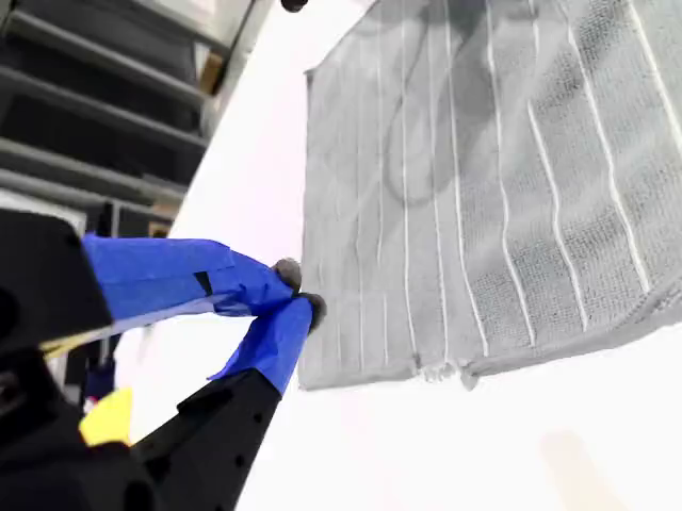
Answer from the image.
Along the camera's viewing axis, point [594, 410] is 19 cm out.
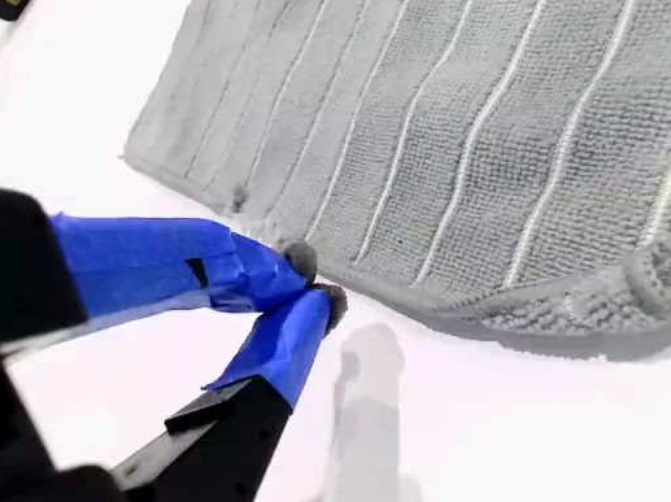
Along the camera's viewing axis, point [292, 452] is 18 cm out.
